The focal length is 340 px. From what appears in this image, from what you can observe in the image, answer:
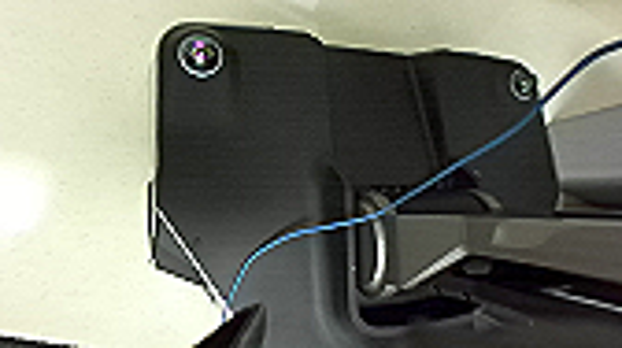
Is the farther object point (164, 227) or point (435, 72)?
point (435, 72)

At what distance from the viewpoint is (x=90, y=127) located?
25.33 inches

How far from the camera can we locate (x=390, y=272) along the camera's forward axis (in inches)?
13.91

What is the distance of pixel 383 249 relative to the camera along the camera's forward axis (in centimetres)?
36.0

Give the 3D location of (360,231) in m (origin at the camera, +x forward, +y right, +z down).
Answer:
(0.384, 0.057, 0.065)

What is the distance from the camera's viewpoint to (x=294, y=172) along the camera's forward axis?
43.3cm

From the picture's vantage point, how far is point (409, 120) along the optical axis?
21.89 inches

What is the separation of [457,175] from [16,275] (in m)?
0.764

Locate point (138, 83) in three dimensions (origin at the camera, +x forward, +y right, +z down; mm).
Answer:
(672, -344, -183)

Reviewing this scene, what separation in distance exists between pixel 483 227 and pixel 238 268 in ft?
0.863

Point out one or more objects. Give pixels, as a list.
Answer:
- thin blue cable (409, 194)

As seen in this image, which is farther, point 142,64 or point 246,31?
point 142,64

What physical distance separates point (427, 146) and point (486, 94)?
0.143 m

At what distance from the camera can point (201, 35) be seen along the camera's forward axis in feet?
1.413

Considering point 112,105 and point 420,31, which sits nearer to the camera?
point 112,105

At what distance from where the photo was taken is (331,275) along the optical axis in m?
0.402

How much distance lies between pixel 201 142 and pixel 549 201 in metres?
0.575

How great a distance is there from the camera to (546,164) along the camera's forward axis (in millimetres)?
588
